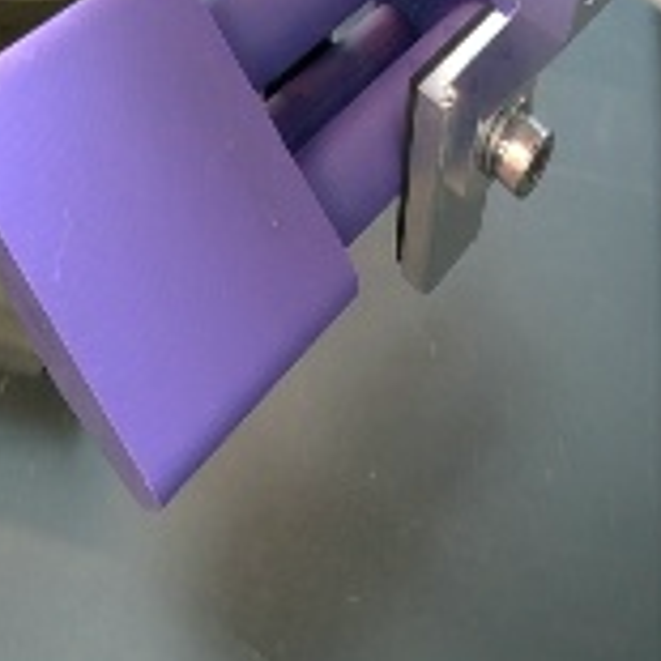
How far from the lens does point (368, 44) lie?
0.14 m

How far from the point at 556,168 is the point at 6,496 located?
0.23 m

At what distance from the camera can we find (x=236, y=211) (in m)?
0.10

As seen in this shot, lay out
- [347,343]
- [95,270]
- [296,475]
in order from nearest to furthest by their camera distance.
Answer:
[95,270] → [296,475] → [347,343]

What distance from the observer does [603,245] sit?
0.27 metres

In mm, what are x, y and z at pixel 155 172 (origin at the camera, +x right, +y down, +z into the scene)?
(-26, -18, 99)

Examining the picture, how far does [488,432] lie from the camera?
0.762 feet

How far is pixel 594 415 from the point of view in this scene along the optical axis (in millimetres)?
234

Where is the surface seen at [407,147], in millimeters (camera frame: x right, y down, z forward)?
(14, -25, 121)

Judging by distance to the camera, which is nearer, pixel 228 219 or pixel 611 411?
pixel 228 219

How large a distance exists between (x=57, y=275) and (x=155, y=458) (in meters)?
0.02

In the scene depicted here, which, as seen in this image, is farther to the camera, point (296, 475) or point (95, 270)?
point (296, 475)

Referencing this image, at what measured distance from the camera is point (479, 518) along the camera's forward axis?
0.22 meters

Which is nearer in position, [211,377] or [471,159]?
[211,377]

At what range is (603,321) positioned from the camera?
25.0 cm

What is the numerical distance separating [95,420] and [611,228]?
0.23 metres

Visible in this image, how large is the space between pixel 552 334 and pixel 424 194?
142 millimetres

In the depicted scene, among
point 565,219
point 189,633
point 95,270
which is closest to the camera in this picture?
point 95,270

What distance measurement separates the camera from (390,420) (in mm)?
235

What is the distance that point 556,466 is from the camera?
22.7cm

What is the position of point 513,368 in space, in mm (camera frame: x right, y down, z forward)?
(67, 10, 242)

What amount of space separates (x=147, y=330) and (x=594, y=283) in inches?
8.15

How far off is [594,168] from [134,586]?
219 millimetres
